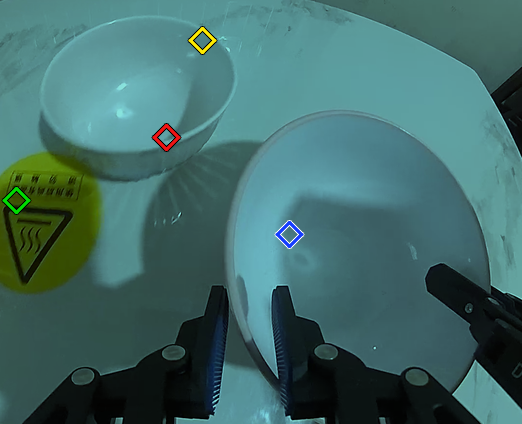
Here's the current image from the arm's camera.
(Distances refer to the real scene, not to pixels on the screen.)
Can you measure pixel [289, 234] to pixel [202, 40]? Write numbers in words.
one hundred thirty-eight millimetres

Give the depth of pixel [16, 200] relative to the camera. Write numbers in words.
one hundred fifty-three millimetres

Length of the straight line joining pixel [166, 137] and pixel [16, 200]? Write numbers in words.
one hundred eighteen millimetres

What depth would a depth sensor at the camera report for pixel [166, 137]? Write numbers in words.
two hundred three millimetres

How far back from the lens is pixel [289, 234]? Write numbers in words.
one hundred seventy-seven millimetres

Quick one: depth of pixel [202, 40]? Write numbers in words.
one hundred seventy-two millimetres

